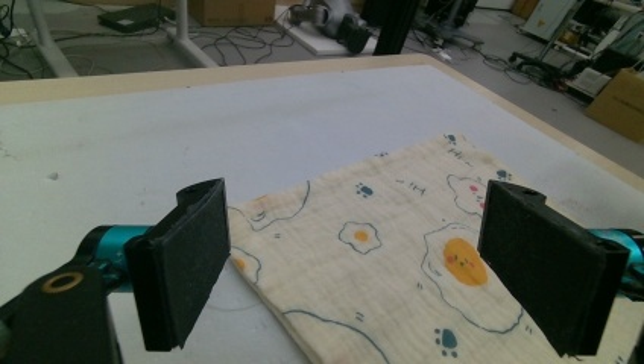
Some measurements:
Q1. Determine whether point [444, 34] is positioned at a distance of less than 20 feet from the camera.
A1. yes

Q2. I'm trying to tell which is farther from the camera, point [419, 18] or point [609, 116].
A2. It would be point [419, 18].

Q3. Estimate the distance from the camera to point [310, 15]. No need to be exact.
A3. Roughly 8 feet.

Q4. From the camera's point of view, is point [47, 246] more than 1 foot away?
A4. no

Q5. Pick the nearer of point [271, 241] and point [591, 273].
A5. Point [591, 273] is the nearer one.

Q6. Kindly provide the distance between point [609, 116] and point [271, 241]. No need to be exact.
A6. 10 feet or so.

Q7. Point [444, 34] is how far from point [47, 246]? No need to be exact.
A7. Looks like 11 feet.

